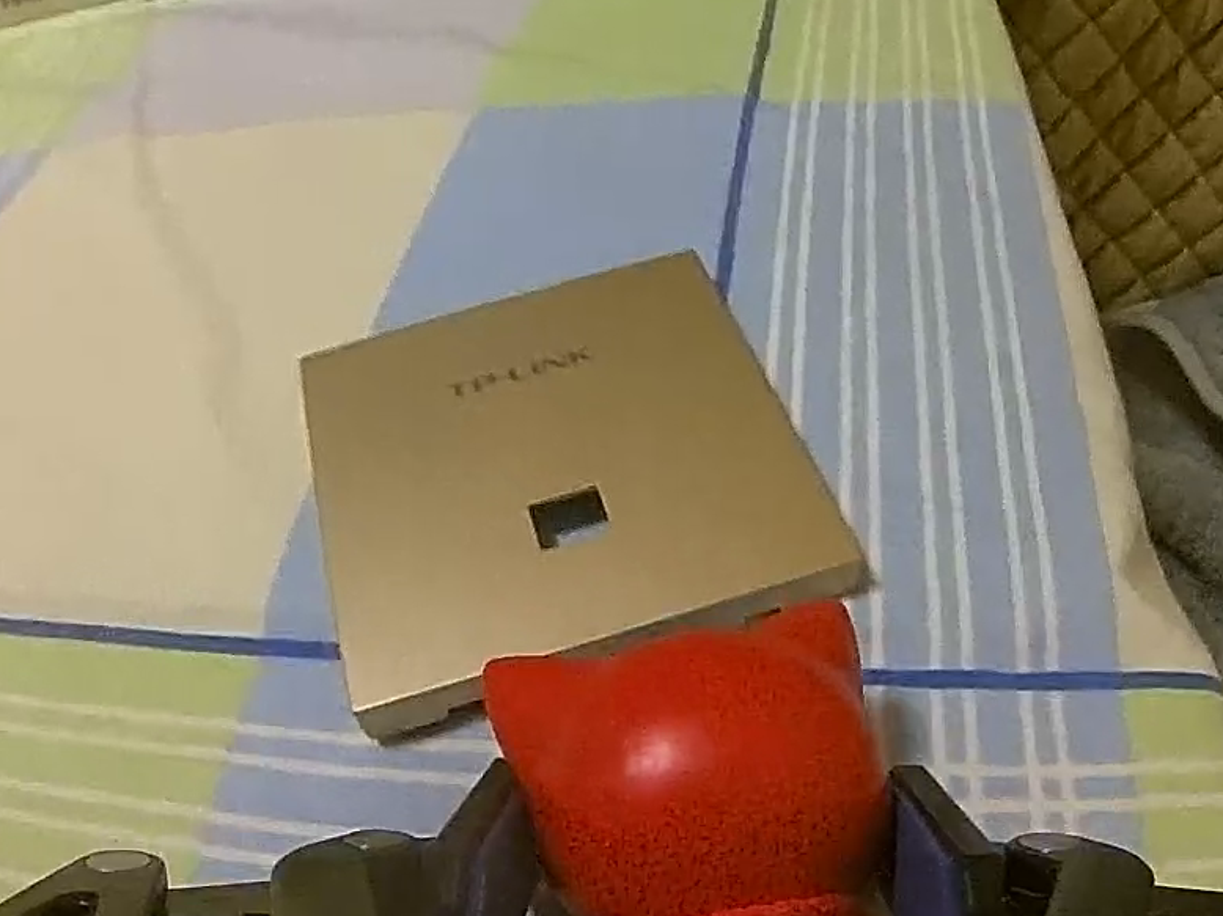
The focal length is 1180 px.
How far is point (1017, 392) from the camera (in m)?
0.227
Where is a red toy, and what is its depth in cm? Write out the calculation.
Pixel: (708, 780)
Opposite edges: (553, 884), (879, 851)
Size in pixels = sqrt((879 - 553)^2 + (884 - 851)^2) = 328 px
Physical size: about 3.5 cm
Depth = focal length * physical size / size in pixels = 1180 * 3.5 / 328 = 12.6 cm
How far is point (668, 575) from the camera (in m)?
0.193
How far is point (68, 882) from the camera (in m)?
0.082
